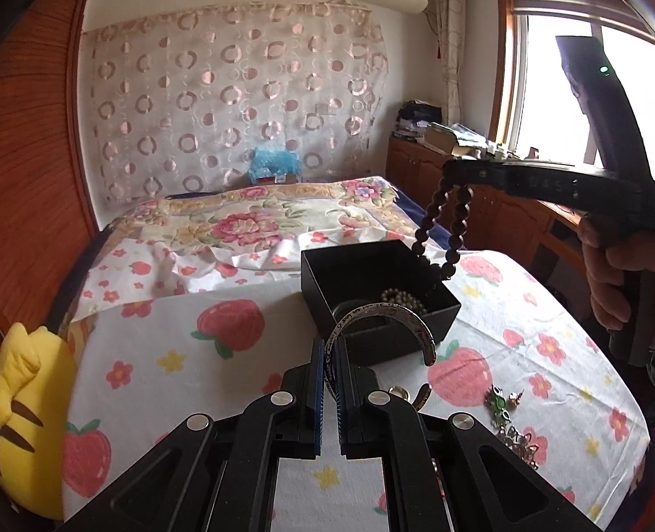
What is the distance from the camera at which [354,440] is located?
0.066 meters

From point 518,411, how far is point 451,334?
12.1cm

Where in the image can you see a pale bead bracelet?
(402, 297)

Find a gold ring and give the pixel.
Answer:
(398,390)

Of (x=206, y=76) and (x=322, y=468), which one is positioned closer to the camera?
(x=322, y=468)

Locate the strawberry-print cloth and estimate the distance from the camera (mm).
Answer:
(155, 344), 240 mm

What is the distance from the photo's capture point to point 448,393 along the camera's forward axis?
0.712ft

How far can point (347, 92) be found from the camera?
5.757 feet

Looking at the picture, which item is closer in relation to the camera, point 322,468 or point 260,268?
point 322,468

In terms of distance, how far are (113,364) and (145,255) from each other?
2.364ft

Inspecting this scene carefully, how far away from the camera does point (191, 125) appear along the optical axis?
1545mm

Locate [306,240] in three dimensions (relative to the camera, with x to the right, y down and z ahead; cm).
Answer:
(-7.4, -8.9, 95.3)

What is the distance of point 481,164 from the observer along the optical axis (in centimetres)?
15.4

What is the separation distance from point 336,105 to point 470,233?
1.342m

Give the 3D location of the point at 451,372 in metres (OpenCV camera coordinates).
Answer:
(0.126, 0.106, 0.237)

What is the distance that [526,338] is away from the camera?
0.271 metres

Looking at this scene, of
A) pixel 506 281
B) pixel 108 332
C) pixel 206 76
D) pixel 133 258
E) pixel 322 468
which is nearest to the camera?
pixel 322 468

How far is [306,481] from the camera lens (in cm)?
15.1

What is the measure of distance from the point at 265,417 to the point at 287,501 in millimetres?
141

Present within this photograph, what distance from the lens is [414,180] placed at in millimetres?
1932
